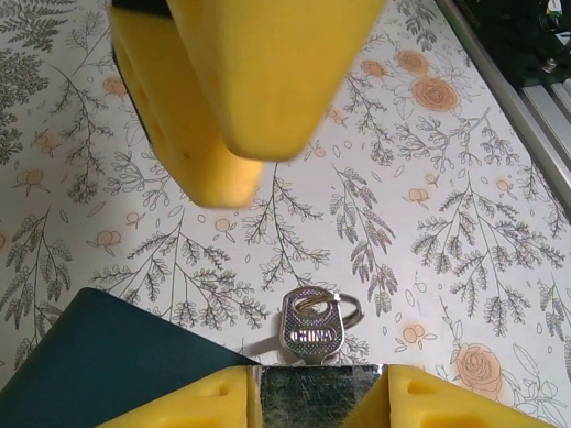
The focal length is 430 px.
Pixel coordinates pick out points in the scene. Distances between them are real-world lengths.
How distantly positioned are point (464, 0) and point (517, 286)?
298 mm

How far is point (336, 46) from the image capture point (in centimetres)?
7.1

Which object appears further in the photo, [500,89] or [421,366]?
[500,89]

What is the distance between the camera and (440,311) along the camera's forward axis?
0.25 meters

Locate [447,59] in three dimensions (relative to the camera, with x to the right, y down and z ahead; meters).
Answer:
(0.143, -0.136, 0.375)

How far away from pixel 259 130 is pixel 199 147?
0.139 ft

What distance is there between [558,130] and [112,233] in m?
0.35

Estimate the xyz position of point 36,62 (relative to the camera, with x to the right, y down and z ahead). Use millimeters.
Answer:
(-186, -113, 334)

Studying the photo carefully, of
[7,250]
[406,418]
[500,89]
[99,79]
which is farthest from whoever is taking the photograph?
[500,89]

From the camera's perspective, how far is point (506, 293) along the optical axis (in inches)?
10.17

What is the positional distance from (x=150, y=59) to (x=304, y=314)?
79mm

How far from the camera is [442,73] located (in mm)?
365

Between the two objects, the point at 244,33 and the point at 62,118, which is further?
the point at 62,118

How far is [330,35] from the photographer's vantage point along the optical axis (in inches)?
2.76

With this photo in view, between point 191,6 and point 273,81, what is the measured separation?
0.063 ft

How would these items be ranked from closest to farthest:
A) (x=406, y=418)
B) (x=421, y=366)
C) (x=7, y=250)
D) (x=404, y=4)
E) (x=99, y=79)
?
(x=406, y=418), (x=421, y=366), (x=7, y=250), (x=99, y=79), (x=404, y=4)

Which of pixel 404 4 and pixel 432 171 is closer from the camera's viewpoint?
pixel 432 171

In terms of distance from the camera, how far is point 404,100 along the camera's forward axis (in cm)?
34.3

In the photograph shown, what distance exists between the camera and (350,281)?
0.26 meters

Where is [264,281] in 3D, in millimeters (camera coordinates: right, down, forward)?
(-12, 40, 252)

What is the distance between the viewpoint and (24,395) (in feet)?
0.31

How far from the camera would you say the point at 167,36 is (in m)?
0.12
